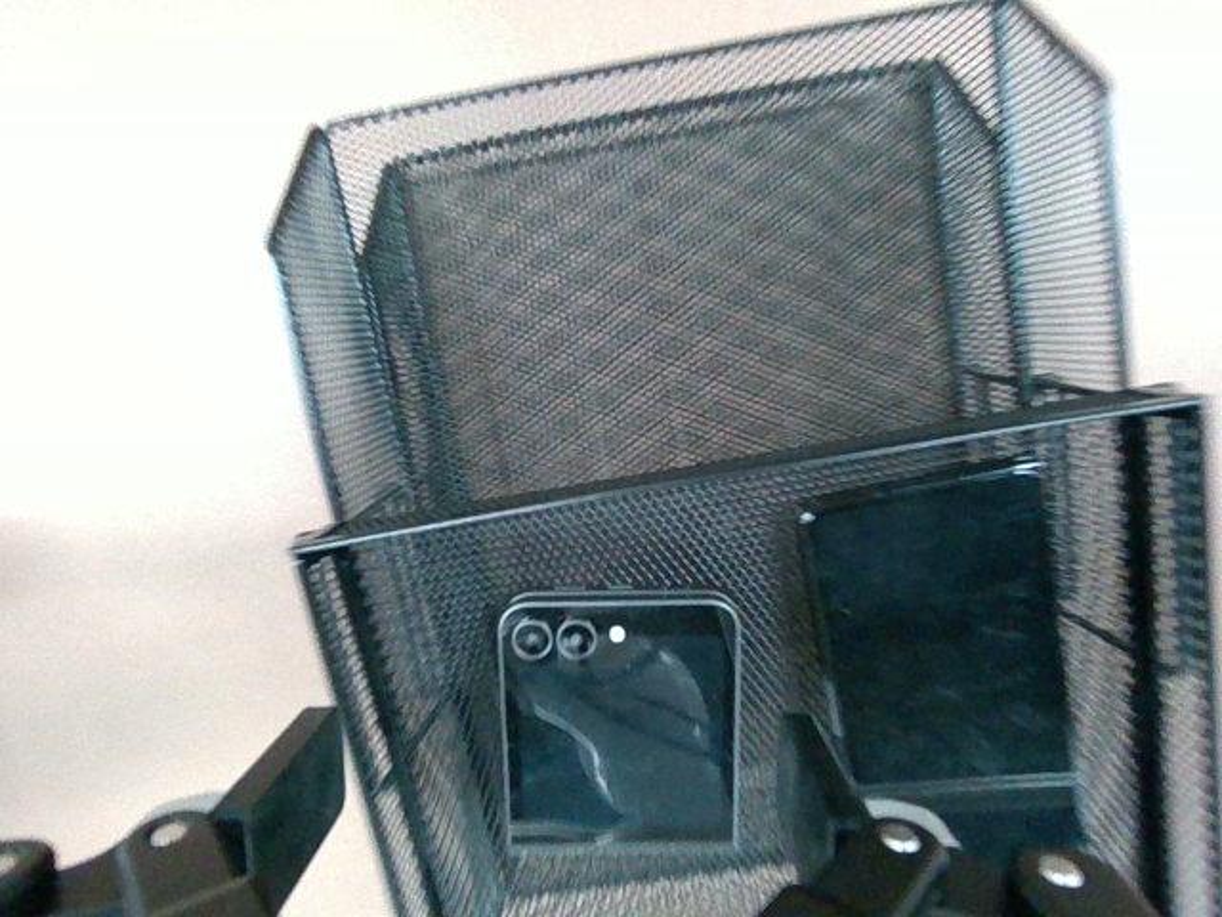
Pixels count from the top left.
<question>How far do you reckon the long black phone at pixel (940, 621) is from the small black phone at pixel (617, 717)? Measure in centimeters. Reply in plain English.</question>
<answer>The distance separating the long black phone at pixel (940, 621) and the small black phone at pixel (617, 717) is roughly 10.0 centimeters.</answer>
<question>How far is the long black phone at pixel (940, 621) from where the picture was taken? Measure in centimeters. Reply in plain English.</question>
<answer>The long black phone at pixel (940, 621) has a depth from the camera of 21.6 centimeters.</answer>
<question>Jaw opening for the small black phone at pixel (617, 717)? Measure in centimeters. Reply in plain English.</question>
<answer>A grasp on the small black phone at pixel (617, 717) requires a jaw opening of about 7.0 centimeters.</answer>
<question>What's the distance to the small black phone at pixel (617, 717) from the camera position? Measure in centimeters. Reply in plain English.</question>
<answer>In camera coordinates, the small black phone at pixel (617, 717) has a depth of 22.3 centimeters.</answer>
